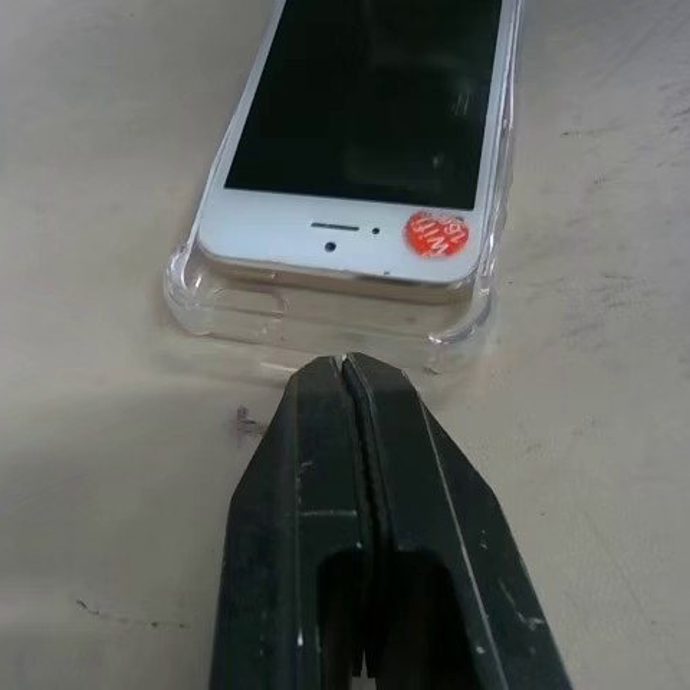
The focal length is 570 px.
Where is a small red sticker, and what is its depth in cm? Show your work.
Location: (434, 236)
Edges: (406, 234), (467, 234)
Size in the image = 467 − 406 = 61 px
True size ≈ 1.1 cm
Distance from the camera = focal length × true size / size in the image = 570 × 1.1 / 61 = 10.3 cm
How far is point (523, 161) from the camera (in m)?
0.117
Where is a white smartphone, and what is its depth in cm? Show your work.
Location: (361, 151)
Edges: (232, 120), (501, 146)
Size in the image = √((501 − 232)² + (146 − 120)²) = 270 px
True size ≈ 5.7 cm
Distance from the camera = focal length × true size / size in the image = 570 × 5.7 / 270 = 12.0 cm
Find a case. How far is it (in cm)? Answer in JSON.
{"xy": [416, 327], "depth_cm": 10.3}
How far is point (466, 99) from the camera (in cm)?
11.7
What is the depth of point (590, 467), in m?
0.087
